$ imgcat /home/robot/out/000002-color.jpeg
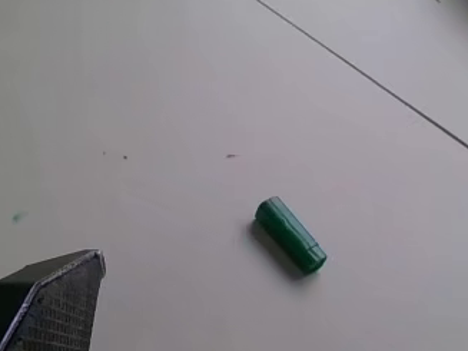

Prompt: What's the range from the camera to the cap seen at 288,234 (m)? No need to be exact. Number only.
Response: 0.21

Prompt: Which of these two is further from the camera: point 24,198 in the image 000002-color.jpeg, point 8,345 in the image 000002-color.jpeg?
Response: point 24,198 in the image 000002-color.jpeg

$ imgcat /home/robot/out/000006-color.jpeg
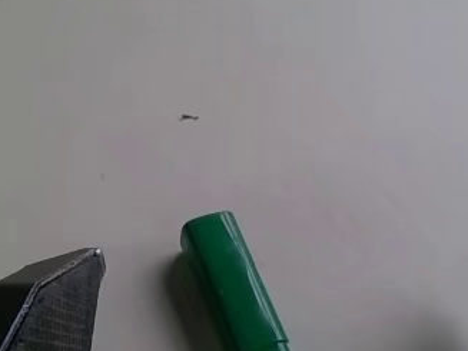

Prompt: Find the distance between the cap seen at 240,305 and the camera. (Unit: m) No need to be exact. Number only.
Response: 0.10

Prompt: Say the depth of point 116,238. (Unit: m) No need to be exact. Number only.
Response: 0.12

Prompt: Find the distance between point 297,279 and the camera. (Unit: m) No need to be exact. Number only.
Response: 0.12

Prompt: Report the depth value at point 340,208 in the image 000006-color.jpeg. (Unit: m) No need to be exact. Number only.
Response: 0.13

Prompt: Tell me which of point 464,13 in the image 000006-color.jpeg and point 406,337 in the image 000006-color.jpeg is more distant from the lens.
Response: point 464,13 in the image 000006-color.jpeg

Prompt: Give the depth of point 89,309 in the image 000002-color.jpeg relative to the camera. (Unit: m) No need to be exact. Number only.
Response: 0.09

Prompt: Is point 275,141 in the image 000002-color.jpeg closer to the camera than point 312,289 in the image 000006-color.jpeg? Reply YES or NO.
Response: NO

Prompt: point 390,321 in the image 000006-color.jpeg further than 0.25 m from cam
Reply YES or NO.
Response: NO

